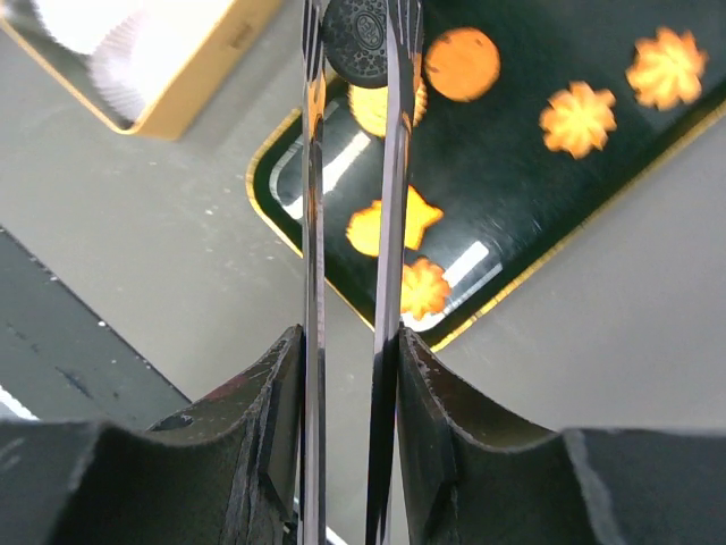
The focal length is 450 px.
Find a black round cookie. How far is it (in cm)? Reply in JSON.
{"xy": [354, 23], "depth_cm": 13.9}
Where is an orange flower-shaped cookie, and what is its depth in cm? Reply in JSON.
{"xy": [666, 70], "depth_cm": 26.6}
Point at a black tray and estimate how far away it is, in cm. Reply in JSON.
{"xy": [511, 195], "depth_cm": 30.2}
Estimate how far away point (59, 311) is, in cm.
36.6
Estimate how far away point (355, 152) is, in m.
0.308
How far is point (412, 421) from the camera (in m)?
0.074
